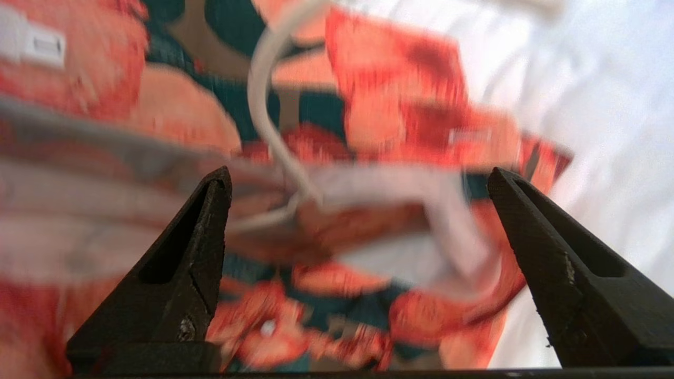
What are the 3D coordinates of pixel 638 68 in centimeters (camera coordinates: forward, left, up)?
(27.1, -24.4, 9.8)

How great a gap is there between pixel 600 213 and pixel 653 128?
0.256 feet

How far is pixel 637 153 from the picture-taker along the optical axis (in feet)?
0.86

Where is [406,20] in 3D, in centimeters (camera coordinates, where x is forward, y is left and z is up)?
(35.3, -7.2, 17.7)

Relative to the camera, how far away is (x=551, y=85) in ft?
0.97

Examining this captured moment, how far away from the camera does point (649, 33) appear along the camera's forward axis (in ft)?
0.89

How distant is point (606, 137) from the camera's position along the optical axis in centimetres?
27.4

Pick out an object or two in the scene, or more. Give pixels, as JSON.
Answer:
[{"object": "thin cream wire hanger", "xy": [268, 121]}]

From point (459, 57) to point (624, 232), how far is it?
8.03 inches

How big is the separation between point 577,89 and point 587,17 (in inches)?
2.60

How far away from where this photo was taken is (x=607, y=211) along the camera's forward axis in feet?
0.86

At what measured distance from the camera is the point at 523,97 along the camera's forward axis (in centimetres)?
30.5

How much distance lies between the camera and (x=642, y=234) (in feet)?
0.81

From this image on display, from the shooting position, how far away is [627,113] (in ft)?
0.89
